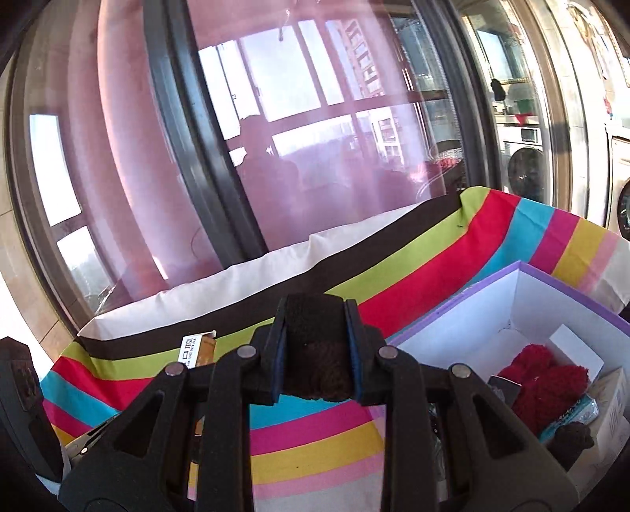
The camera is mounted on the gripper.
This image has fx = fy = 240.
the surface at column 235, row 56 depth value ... 30.1 cm.
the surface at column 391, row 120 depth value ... 43.6 cm.
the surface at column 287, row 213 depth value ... 43.4 cm.
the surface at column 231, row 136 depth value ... 35.2 cm.
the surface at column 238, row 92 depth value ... 32.9 cm.
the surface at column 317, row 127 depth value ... 39.7 cm.
